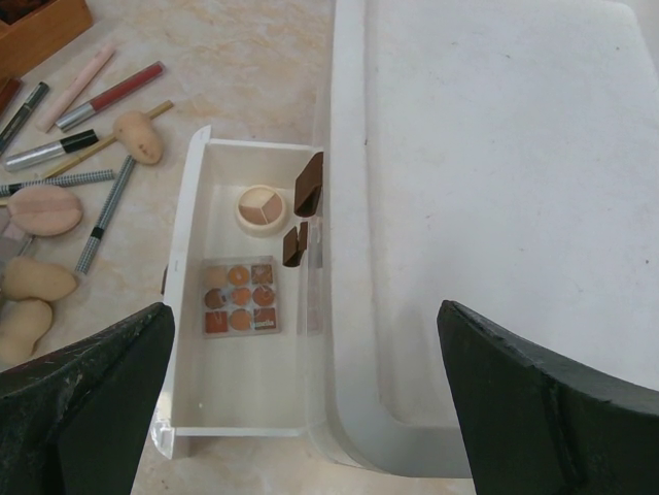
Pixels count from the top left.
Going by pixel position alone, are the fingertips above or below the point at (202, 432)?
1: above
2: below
1

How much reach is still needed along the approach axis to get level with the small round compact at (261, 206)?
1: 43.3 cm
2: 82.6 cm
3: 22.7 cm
3

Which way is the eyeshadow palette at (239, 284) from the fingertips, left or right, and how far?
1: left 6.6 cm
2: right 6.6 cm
1

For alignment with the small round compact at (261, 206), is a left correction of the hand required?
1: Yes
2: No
1

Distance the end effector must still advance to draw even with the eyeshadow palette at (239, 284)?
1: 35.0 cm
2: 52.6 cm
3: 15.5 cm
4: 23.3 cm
3

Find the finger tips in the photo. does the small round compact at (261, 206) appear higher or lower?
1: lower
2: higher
2

